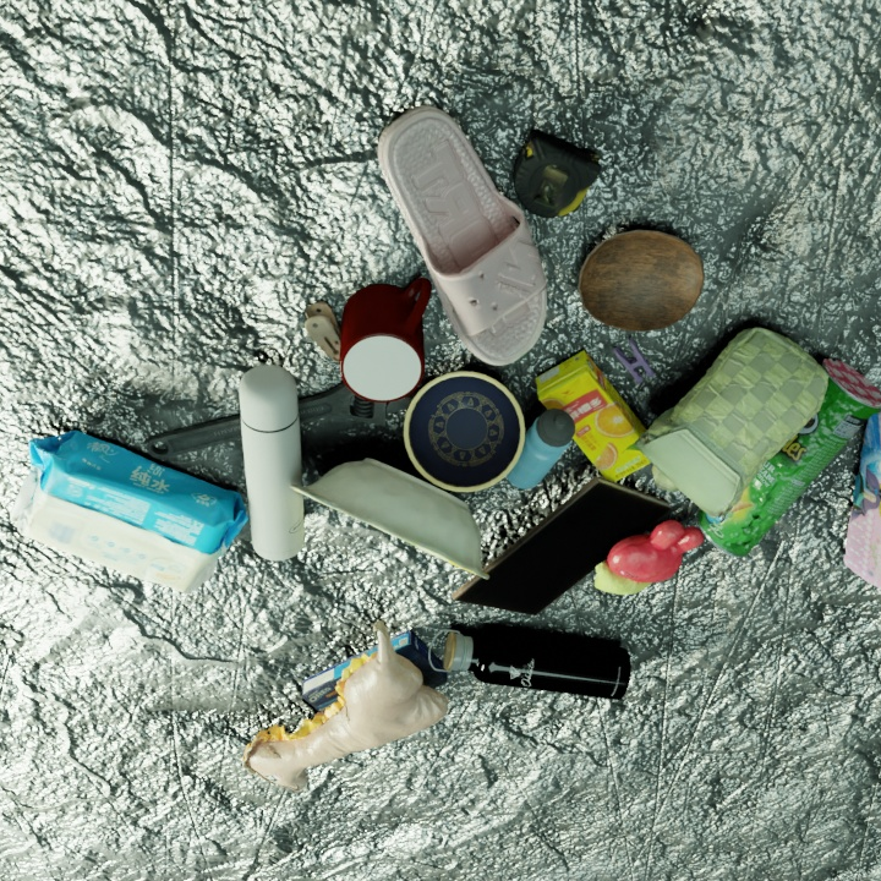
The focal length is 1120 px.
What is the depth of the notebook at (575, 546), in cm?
118.4
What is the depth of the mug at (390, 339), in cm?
98.7
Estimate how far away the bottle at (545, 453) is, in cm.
107.7
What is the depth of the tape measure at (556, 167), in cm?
93.9
